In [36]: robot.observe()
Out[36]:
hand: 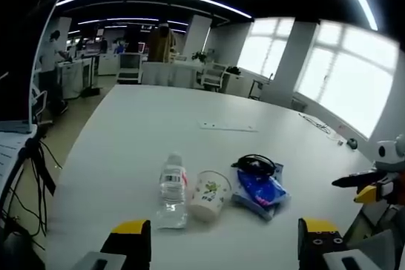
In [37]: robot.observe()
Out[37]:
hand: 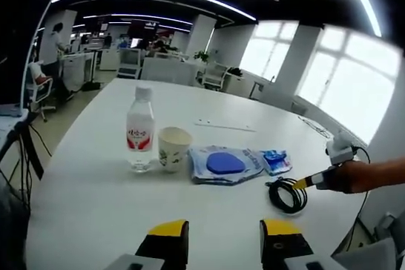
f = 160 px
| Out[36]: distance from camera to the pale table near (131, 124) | 46.2 cm |
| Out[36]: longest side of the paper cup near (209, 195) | 9.6 cm |
